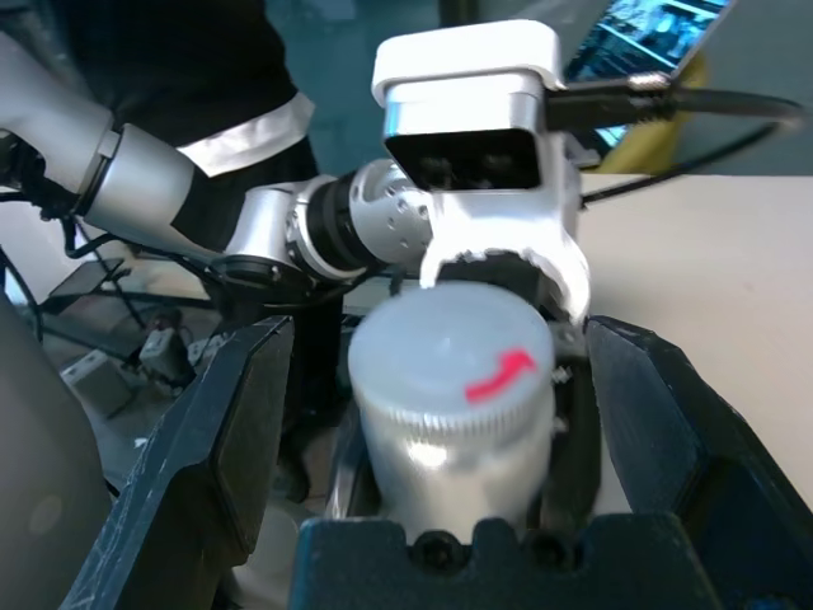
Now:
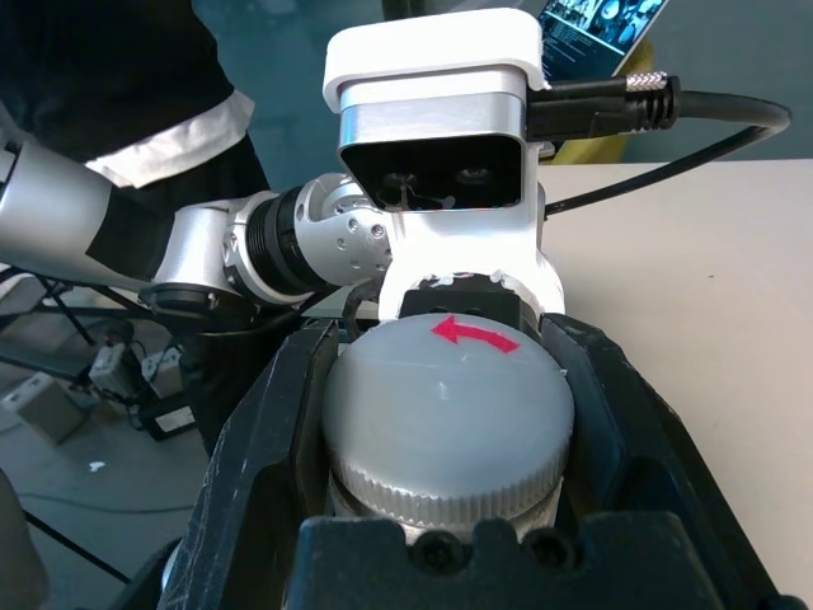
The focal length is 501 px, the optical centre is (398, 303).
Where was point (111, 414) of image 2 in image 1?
[156, 395]
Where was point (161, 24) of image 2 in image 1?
[237, 29]
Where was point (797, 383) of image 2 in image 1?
out of view
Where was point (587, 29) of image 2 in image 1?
[640, 42]
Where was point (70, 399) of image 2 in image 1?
[121, 378]
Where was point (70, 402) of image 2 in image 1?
[121, 380]
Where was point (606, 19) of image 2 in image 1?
[659, 33]
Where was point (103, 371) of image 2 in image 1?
[152, 353]
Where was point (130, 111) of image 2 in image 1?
[203, 107]
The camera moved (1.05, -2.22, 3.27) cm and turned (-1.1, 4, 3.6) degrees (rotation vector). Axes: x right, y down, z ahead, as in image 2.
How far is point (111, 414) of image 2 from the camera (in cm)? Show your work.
In image 1: (156, 395)
Lens distortion: small
Corrected for the turn = (156, 395) rotated by (1.1, -4, -3.6) degrees = (119, 405)
Parallax in y = 405 - 414 = -9 px, too small to triangulate
Depth by eye ~ 155.3 cm
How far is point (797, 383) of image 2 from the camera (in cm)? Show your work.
In image 1: out of view, so can't triangulate
Depth by eye ~ 33.2 cm
